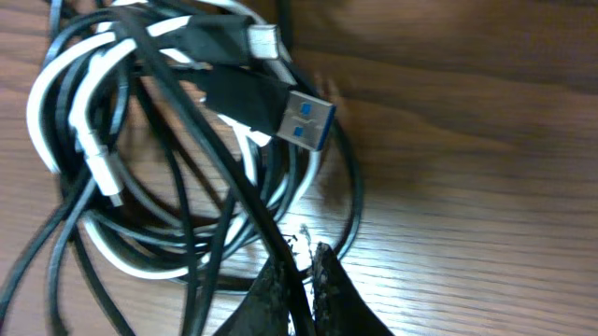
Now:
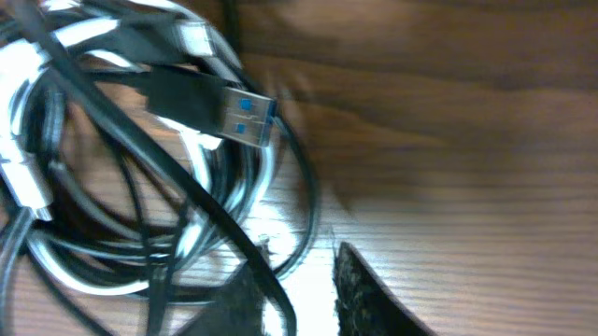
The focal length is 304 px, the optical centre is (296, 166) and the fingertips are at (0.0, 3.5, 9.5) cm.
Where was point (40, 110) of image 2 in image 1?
[104, 102]
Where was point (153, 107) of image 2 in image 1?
[212, 104]
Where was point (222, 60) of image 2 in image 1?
[282, 62]
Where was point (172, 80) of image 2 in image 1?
[233, 80]
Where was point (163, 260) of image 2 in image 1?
[201, 249]
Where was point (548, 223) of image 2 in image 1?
out of view
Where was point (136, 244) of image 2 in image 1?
[179, 231]
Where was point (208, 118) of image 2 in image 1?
[267, 118]
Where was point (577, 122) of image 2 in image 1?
out of view
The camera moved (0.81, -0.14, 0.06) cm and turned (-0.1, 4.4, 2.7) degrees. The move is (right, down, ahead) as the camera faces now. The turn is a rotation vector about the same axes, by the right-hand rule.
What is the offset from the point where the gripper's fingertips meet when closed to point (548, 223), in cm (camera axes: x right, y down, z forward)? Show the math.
Same point in image 1: out of view, so can't triangulate
Depth by eye: about 10.8 cm
Right of the camera = (x - centre x) * depth / focal length = (548 - 296) * 10.8 / 304 = 9.0 cm
Down from the camera = (y - centre y) * depth / focal length = (223 - 166) * 10.8 / 304 = 2.0 cm
From the fingertips = (right, down, depth) - fingertips = (9.0, 2.0, 10.8) - (0.0, 3.5, 9.5) = (9.0, -1.5, 1.3) cm
Between the fingers? no
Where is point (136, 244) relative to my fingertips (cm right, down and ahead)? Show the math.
Same point in image 1: (179, 231)
Lens distortion: small
Without the rotation = (179, 231) rotated by (0.1, -4.4, -2.7) degrees = (155, 239)
Parallax in x = 155 - 136 = 19 px
Pixels from centre = 155 - 296 = -141 px
Depth = (focal length * move right - pixels from centre * move ahead) / parallax = (304 * 0.81 - (-141) * 0.06) / 19 = (246.24 - (-8.46)) / 19 = 254.7 / 19 = 13.4 cm
Right of the camera = (x - centre x) * depth / focal length = (136 - 296) * 13.4 / 304 = -7.1 cm
Down from the camera = (y - centre y) * depth / focal length = (244 - 166) * 13.4 / 304 = 3.4 cm
From the fingertips = (right, down, depth) - fingertips = (-7.1, 3.4, 13.4) - (0.0, 3.5, 9.5) = (-7.1, -0.1, 3.9) cm
Between the fingers? no
